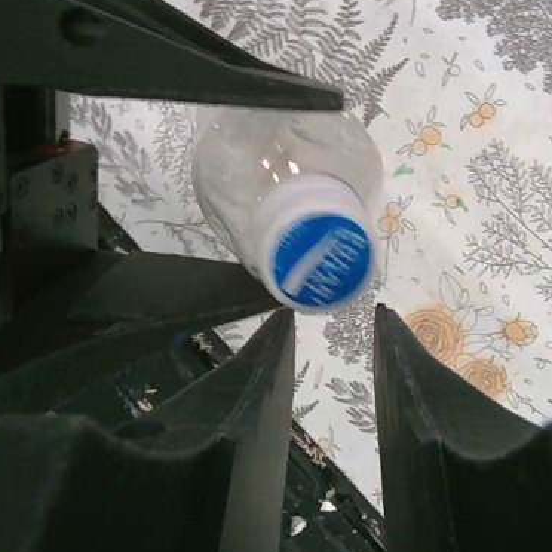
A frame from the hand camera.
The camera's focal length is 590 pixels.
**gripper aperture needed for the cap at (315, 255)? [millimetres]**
27

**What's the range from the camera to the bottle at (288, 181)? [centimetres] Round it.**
15

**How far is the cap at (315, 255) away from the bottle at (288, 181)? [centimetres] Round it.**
2

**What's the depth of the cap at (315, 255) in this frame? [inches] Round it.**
5

